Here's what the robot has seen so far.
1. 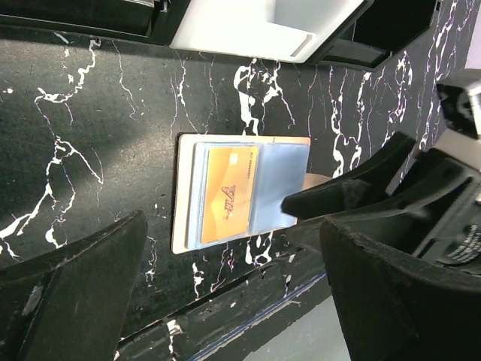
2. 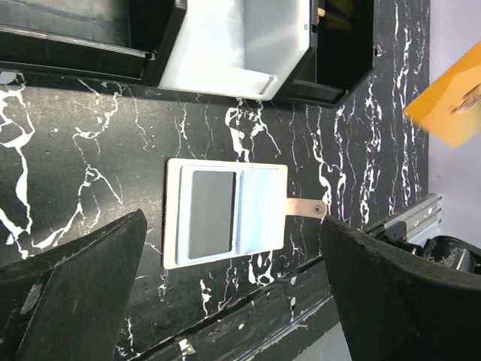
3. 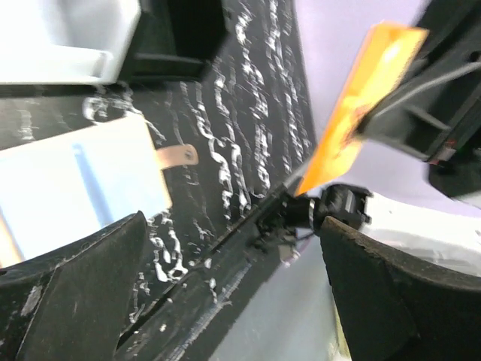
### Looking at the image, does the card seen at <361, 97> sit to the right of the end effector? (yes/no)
Yes.

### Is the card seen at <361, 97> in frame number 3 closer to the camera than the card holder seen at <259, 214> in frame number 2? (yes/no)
Yes.

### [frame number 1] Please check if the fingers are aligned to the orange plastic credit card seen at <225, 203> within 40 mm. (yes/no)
No.

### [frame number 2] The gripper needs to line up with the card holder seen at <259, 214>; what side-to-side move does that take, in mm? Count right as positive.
29

